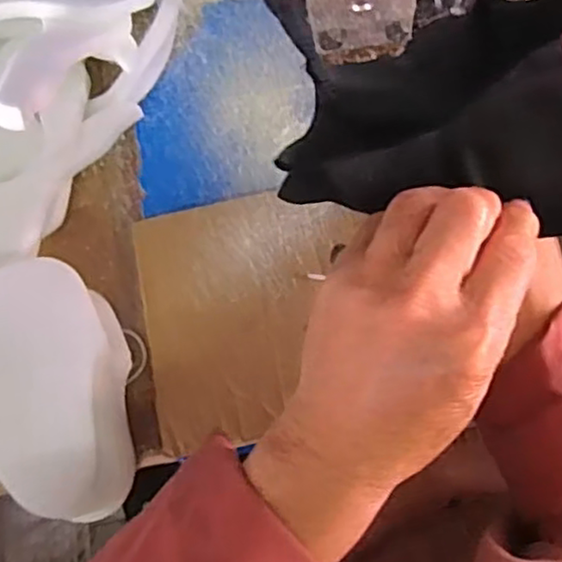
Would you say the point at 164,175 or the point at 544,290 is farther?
the point at 164,175

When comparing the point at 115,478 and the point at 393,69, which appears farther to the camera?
the point at 115,478

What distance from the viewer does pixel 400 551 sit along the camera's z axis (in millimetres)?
479

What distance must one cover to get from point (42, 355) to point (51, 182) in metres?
0.11

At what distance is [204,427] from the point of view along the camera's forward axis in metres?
0.47

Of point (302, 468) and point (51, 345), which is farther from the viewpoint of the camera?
point (51, 345)

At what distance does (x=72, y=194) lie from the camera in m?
0.50

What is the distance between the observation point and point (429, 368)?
0.830 ft

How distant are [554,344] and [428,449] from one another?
0.09m

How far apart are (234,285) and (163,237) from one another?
6.0cm

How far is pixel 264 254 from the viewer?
476 millimetres

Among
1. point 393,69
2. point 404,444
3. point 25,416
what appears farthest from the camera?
point 25,416

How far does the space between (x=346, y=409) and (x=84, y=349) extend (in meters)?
0.21

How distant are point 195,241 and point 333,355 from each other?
0.23m

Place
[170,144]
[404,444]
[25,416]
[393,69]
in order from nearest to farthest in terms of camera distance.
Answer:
1. [404,444]
2. [393,69]
3. [25,416]
4. [170,144]

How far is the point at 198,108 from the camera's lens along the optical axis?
1.630ft

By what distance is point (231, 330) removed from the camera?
1.550 feet

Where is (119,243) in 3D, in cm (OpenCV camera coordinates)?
(-11.4, -3.1, 50.1)

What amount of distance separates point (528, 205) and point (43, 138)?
0.32m

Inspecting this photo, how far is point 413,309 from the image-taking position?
25.0cm

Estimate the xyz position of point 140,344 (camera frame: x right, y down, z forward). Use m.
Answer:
(-0.093, 0.039, 0.488)

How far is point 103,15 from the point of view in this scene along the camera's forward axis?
42.6 centimetres

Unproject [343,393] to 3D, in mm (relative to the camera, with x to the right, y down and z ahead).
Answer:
(26, 43, 276)
